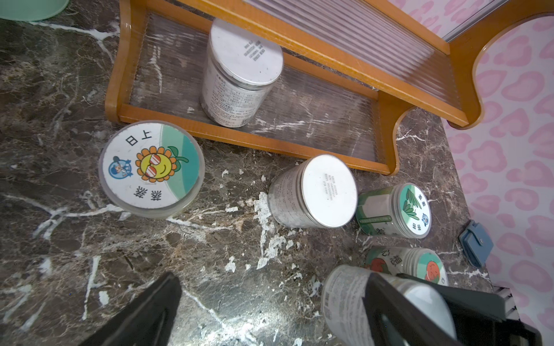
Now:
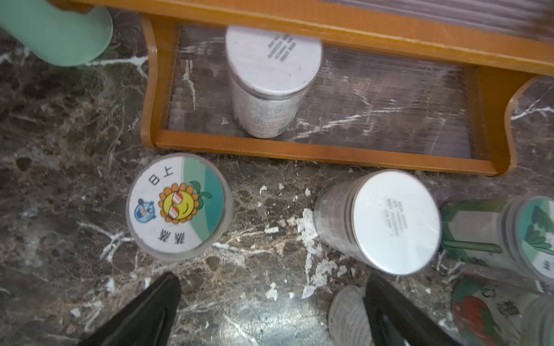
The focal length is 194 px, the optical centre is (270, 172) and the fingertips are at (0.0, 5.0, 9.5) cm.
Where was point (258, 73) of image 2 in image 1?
[236, 64]
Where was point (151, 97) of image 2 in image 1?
[120, 69]
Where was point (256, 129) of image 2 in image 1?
[223, 117]
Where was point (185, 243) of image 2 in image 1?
[161, 200]
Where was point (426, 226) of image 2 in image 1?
[348, 194]
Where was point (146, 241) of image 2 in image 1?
[120, 196]
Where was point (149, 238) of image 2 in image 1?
[124, 193]
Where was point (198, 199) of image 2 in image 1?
[176, 162]
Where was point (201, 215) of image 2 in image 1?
[178, 177]
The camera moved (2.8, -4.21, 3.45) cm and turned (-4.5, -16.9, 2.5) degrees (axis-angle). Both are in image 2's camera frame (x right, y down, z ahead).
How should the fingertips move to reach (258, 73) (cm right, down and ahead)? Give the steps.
Same point in image 1: (236, 64)
Lens distortion: small
With the camera's turn undone = (236, 64) rotated by (4.5, 16.9, -2.5) degrees = (288, 45)
Disparity in x = 288 - 258 = 30 px
Pixels from centre = 288 - 270 = 18 px
Depth = (focal length · move right - pixels from centre · move ahead) / disparity = (194 · 2.8 - 18 · 3.45) / 30 = (543.2 - 62.1) / 30 = 481.1 / 30 = 16.0 cm
Right of the camera ≈ -1.0 cm
Down from the camera ≈ -7.7 cm
Offset = (right, down, depth) - fingertips = (-1.0, -7.7, 16.0) - (0.0, 5.0, 9.5) = (-1.0, -12.7, 6.5) cm
Between the fingers? no
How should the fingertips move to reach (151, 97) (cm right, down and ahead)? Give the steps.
Same point in image 1: (120, 69)
Lens distortion: small
With the camera's turn undone = (120, 69) rotated by (4.5, 16.9, -2.5) degrees = (189, 72)
Disparity in x = 189 - 151 = 38 px
Pixels from centre = 189 - 270 = -81 px
Depth = (focal length · move right - pixels from centre · move ahead) / disparity = (194 · 2.8 - (-81) · 3.45) / 38 = (543.2 - (-279.45)) / 38 = 822.65 / 38 = 21.6 cm
Right of the camera ≈ -13.3 cm
Down from the camera ≈ -7.9 cm
Offset = (right, down, depth) - fingertips = (-13.3, -7.9, 21.6) - (0.0, 5.0, 9.5) = (-13.3, -12.9, 12.1) cm
Between the fingers? no
